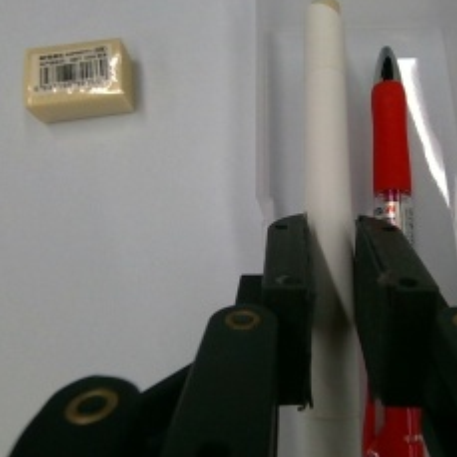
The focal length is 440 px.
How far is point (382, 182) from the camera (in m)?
0.134
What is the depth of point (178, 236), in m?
0.140
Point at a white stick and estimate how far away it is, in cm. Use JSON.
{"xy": [332, 418], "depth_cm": 8.1}
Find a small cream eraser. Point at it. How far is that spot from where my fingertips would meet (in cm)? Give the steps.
Where the fingertips would meet: pixel (321, 244), depth ~ 11.2 cm
Small cream eraser: pixel (76, 74), depth ~ 14.3 cm
Ahead = object depth - fingertip depth = 14.3 - 11.2 = 3.1 cm
Right of the fingertips ~ -7.8 cm
Down from the fingertips ~ -5.4 cm
Straight-line distance = sqrt(ahead**2 + right**2 + down**2) = sqrt(3.1**2 + (-7.8)**2 + (-5.4)**2) = 10.0 cm
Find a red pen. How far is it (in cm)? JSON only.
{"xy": [392, 424], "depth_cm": 11.5}
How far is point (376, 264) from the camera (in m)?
0.077
